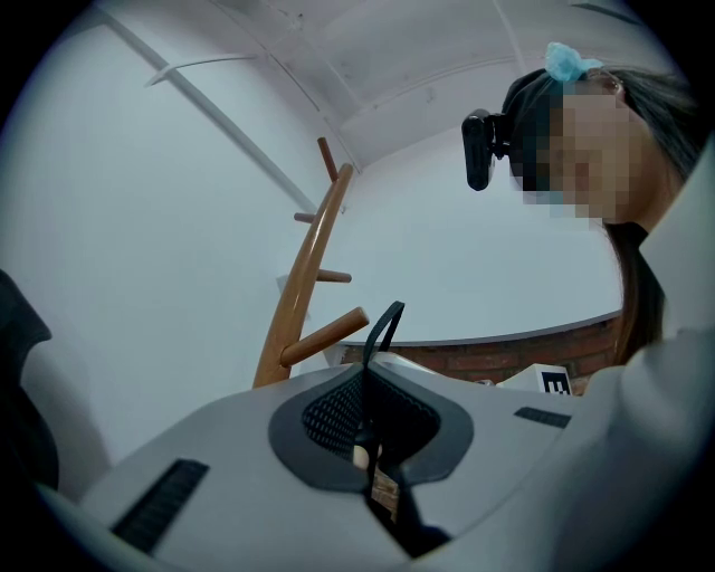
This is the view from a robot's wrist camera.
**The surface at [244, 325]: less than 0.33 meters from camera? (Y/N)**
N

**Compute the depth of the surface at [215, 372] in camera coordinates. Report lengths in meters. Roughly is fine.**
It's 0.44 meters away.

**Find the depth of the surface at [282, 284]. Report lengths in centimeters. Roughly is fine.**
It's roughly 70 centimeters from the lens.

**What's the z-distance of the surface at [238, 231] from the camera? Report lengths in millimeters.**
Estimated at 602 millimeters.

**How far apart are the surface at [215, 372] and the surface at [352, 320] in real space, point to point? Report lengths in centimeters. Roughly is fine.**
About 64 centimeters, straight-line.

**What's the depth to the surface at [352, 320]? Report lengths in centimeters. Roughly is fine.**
The surface at [352, 320] sits about 13 centimeters away.

